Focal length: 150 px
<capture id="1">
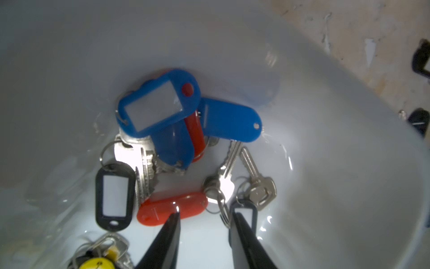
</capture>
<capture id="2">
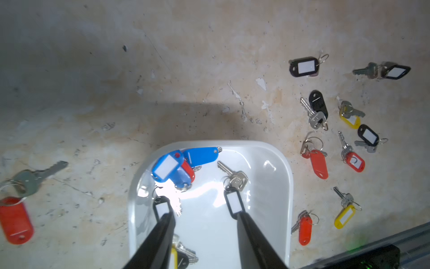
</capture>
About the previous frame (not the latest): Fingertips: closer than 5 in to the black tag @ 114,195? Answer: Yes.
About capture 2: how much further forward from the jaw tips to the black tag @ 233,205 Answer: 3.4 in.
